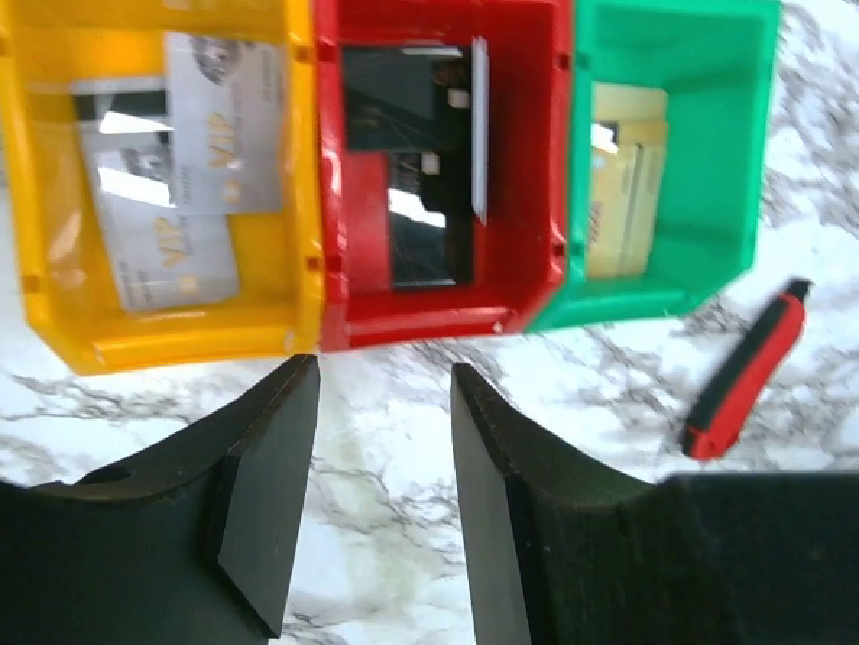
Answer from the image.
**Relative to the gripper, is the greyish credit card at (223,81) on the left side?
a. Yes
b. No**
a

**To move the greyish credit card at (223,81) onto the spot where the green bin at (703,48) is, which way and how far in camera left/right, up/down and forward/back?
a. left: 26.2 cm, down: 3.6 cm and forward: 4.0 cm
b. right: 26.2 cm, down: 3.6 cm and forward: 4.0 cm
c. left: 26.2 cm, up: 3.6 cm and forward: 4.0 cm
d. right: 26.2 cm, up: 3.6 cm and forward: 4.0 cm**
d

